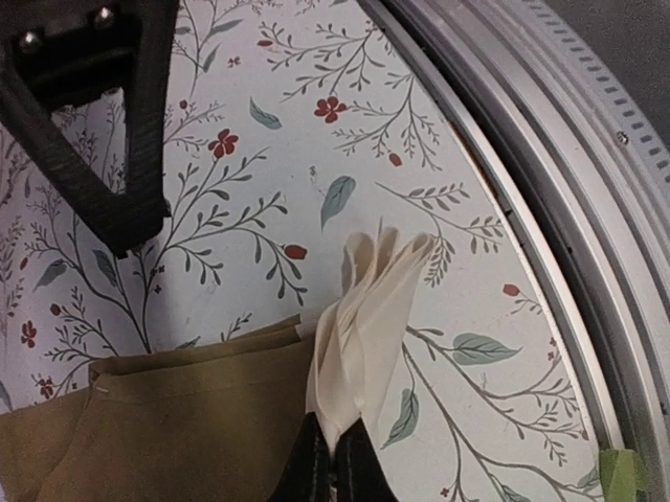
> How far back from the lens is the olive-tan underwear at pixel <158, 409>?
13.6 cm
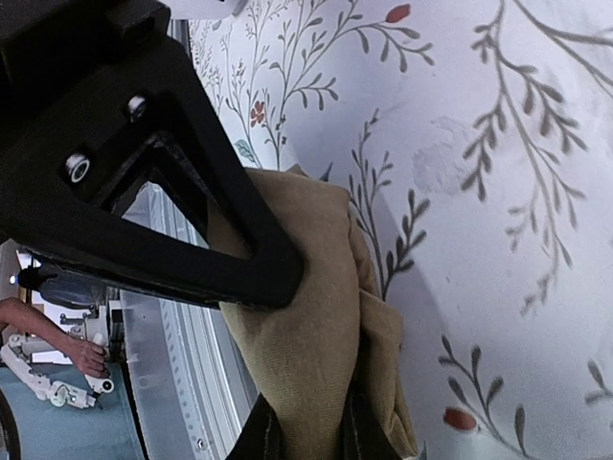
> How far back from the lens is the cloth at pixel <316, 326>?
7.7 cm
